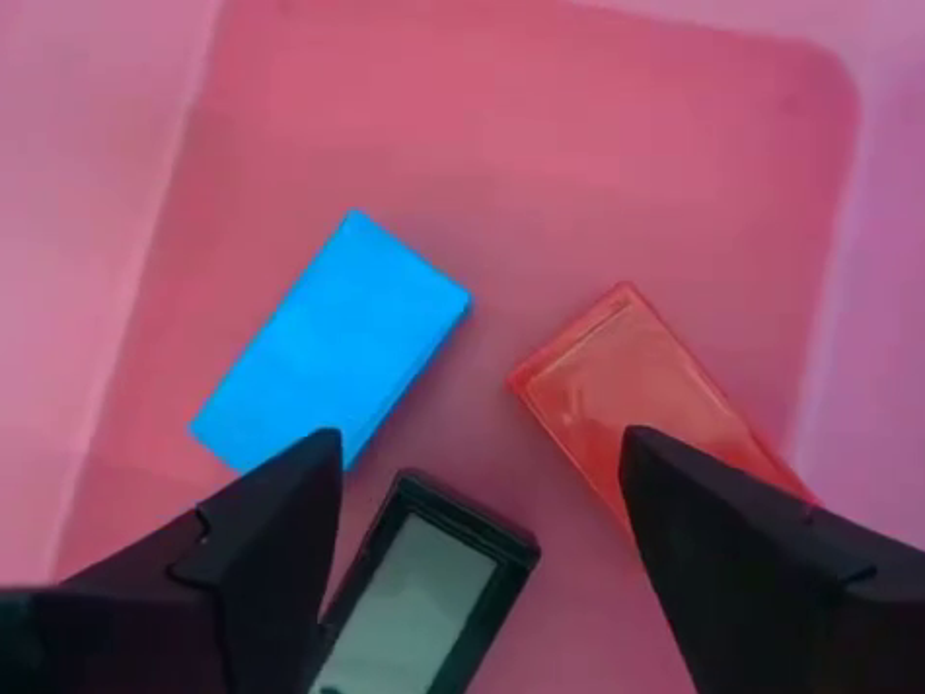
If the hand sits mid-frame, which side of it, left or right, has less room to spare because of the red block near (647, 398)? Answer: right
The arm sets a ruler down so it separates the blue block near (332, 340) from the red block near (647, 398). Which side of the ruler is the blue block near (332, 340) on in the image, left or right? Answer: left
